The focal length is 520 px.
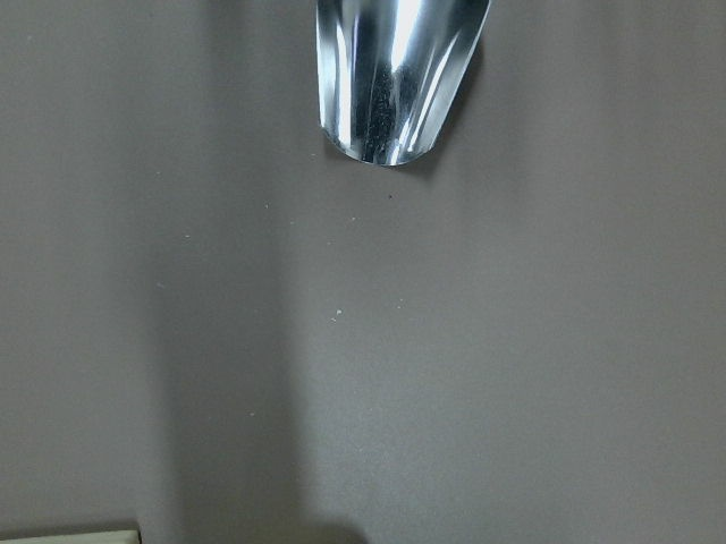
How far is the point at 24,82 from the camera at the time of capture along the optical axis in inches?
12.96

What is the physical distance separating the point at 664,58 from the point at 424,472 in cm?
30.3

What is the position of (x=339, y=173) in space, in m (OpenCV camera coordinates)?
(-0.016, -0.061, 0.331)

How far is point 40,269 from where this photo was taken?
337mm

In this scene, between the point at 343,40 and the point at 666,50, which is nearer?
the point at 343,40

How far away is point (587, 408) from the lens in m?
0.340

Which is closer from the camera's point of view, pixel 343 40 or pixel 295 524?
pixel 343 40

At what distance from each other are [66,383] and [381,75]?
0.280 m

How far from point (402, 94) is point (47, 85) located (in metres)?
0.223

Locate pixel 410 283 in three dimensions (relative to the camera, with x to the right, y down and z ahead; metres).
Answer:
(0.029, 0.009, 0.336)

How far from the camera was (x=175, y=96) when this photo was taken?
329 millimetres

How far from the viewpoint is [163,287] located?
1.106 ft

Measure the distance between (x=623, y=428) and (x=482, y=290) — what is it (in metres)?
0.130

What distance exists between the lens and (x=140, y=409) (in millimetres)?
343

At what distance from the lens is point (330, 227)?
1.095 ft

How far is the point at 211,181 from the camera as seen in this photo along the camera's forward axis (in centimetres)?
33.2

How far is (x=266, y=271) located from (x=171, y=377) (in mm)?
93

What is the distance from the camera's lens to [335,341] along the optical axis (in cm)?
33.9

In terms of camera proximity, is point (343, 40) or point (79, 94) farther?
point (79, 94)

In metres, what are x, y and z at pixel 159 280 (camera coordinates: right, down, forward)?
(-0.132, 0.007, 0.337)

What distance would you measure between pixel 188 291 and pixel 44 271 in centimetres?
9.4
